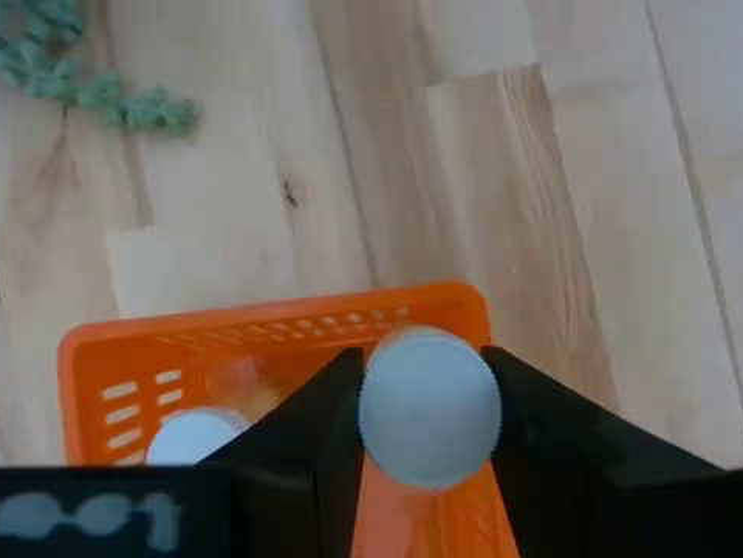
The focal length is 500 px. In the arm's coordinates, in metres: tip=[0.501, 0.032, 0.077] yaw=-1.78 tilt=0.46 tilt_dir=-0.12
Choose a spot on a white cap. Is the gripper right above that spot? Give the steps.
White cap: at (429, 406)
Spot straight below the gripper: (428, 371)
Gap right in the image ≈ -0.001 m
Gap up in the image ≈ -0.004 m
Image right, in the arm's axes = (cos(yaw), sin(yaw)) = (cos(-1.78), sin(-1.78)) = (-0.208, -0.978)
Image up, in the arm's axes = (-sin(yaw), cos(yaw)) = (0.978, -0.208)
Move = gap right × image right + gap up × image up = -0.001 × (-0.208, -0.978) + (-0.004) × (0.978, -0.208) = (-0.004, 0.002) m
New position = tip + move = (0.501, 0.032) + (-0.004, 0.002) = (0.497, 0.034) m
Distance to move = √((-0.004)² + 0.002²) = 0.004 m
Lined up (within 0.02 m)? 0.004 < 0.02, so yes
